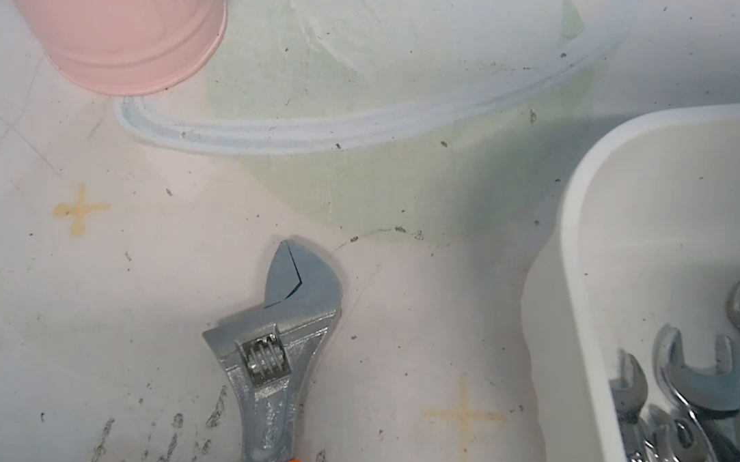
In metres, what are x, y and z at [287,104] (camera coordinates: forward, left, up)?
(0.236, 0.041, 0.055)

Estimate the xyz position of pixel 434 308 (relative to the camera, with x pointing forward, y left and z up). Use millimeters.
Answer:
(195, -27, -32)

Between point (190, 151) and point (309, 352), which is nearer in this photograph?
point (309, 352)

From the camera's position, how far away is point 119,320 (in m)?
0.185

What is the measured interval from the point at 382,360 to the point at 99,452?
11.4 centimetres

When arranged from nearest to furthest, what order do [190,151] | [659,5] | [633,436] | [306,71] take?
[633,436] < [190,151] < [306,71] < [659,5]

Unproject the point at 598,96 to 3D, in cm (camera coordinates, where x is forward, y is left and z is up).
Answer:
(24.9, -11.5, 6.1)

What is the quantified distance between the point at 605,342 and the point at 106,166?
23.3 centimetres

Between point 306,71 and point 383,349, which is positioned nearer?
point 383,349

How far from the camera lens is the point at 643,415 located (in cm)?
17.8

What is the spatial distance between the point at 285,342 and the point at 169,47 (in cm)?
14.1

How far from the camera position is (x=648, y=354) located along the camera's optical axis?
190mm

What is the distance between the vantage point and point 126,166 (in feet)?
0.710

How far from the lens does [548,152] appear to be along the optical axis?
0.763ft

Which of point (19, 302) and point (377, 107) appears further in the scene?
point (377, 107)

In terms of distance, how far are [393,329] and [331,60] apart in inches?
5.32

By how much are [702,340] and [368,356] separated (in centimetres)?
14.4

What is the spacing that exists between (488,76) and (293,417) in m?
0.184

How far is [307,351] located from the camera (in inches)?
6.85

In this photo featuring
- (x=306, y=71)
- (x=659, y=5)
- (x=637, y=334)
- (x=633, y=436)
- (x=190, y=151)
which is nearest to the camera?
(x=633, y=436)

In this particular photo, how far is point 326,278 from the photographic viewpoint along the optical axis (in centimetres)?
18.7

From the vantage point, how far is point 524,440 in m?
0.173

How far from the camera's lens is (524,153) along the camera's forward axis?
232mm
